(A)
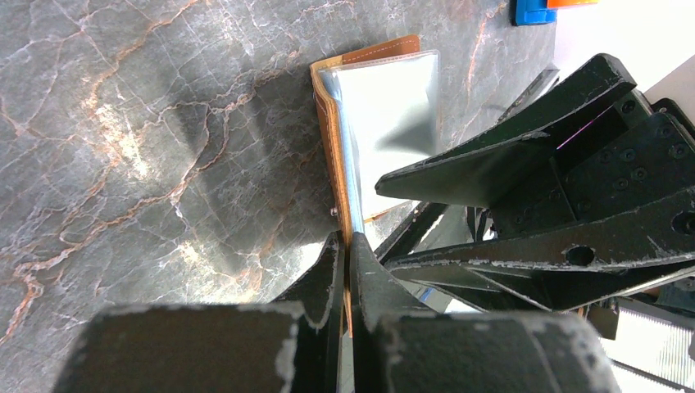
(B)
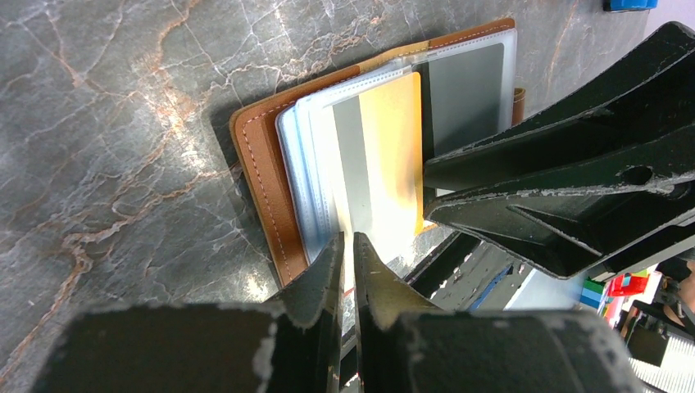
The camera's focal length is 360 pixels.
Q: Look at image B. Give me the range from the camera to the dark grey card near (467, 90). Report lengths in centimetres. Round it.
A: Depth: 18 centimeters.
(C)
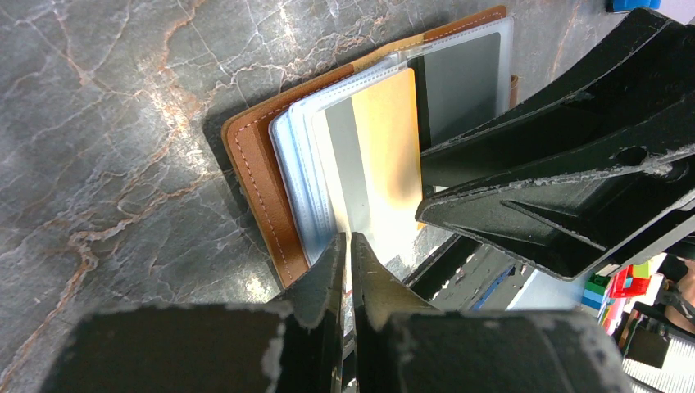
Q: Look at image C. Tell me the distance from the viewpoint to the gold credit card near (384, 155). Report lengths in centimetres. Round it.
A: Roughly 15 centimeters from the viewpoint.
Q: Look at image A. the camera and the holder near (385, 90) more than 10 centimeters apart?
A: Yes
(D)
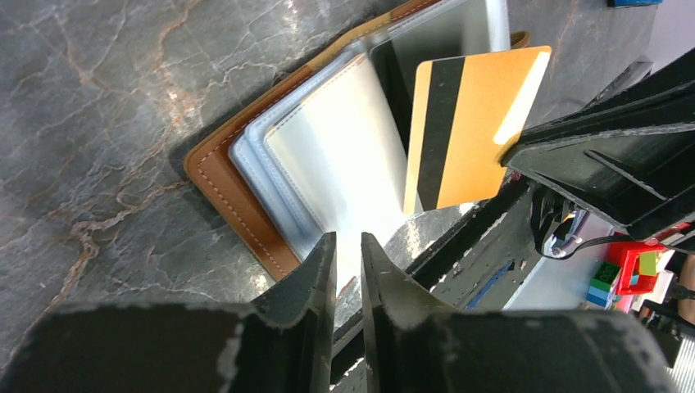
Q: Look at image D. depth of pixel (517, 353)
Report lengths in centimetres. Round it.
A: Its depth is about 3 centimeters.
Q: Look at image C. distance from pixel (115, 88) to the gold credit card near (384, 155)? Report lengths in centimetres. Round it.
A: 10 centimeters or so.
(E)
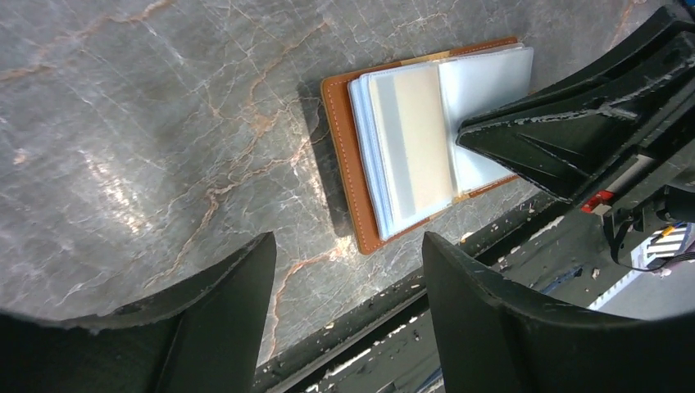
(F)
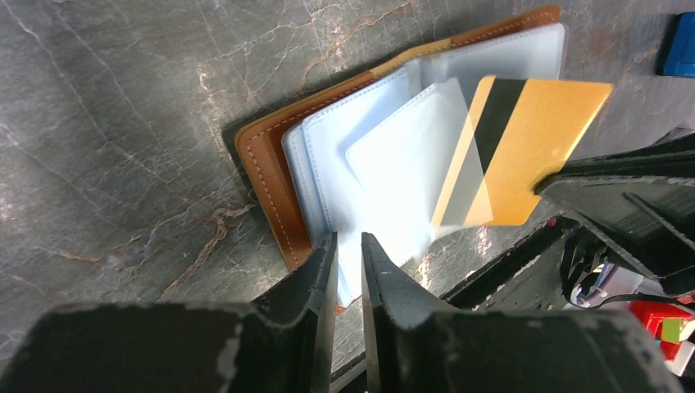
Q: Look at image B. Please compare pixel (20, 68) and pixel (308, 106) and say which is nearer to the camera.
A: Going with pixel (20, 68).
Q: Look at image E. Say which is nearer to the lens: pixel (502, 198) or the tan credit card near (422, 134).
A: The closer one is the tan credit card near (422, 134).
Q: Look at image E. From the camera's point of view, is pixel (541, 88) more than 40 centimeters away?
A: No
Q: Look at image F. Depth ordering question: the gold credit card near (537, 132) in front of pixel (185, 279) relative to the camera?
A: No
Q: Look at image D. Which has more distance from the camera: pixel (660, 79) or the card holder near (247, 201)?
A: That's pixel (660, 79).
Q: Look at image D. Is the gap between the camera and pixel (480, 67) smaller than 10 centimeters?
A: No
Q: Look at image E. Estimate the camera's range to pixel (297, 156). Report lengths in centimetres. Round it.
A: About 21 centimeters from the camera.
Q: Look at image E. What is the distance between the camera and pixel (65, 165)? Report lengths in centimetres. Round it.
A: Estimated at 16 centimeters.
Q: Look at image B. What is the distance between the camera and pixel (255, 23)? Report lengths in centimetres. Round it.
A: Maybe 11 centimeters.
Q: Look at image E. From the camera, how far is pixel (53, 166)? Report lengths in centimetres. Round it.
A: I'd say 16 centimeters.
